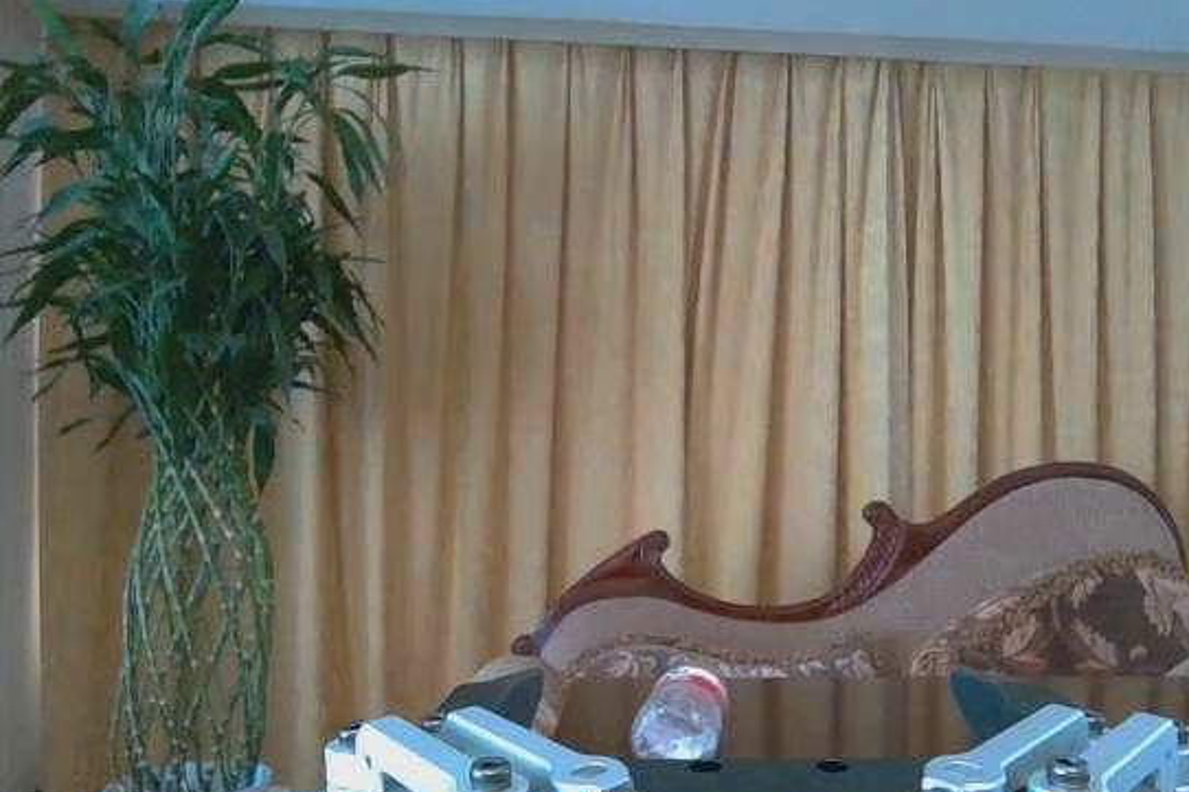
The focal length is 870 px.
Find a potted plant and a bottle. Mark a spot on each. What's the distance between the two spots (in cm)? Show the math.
Potted plant: at (198, 286), depth ≈ 180.4 cm
Bottle: at (681, 720), depth ≈ 64.3 cm
Gap in the image plane ≈ 120.5 cm
Depth gap = 180.4 - 64.3 = 116.1 cm
Total distance = √(gap in the image plane² + depth gap²) = √(120.5² + 116.1²) = 167.3 cm
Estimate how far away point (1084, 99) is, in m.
2.79
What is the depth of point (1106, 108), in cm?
278.9
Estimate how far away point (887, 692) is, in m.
0.90
